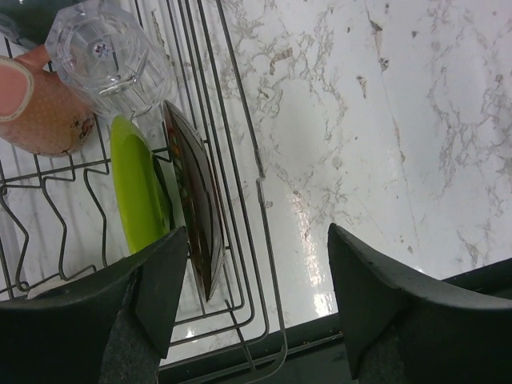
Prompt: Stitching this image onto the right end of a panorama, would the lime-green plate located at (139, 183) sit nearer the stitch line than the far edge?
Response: yes

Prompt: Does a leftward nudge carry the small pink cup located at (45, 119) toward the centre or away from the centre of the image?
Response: away from the centre

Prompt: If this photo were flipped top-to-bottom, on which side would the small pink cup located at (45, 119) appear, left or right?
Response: left

